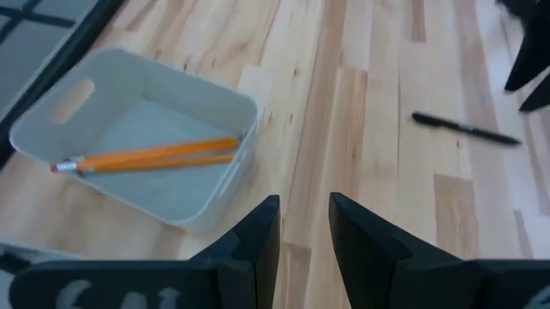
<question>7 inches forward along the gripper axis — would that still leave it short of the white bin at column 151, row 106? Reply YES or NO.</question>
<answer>YES</answer>
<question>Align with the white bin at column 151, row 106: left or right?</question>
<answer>I'd say left.</answer>
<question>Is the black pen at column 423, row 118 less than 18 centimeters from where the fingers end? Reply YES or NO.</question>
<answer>NO</answer>
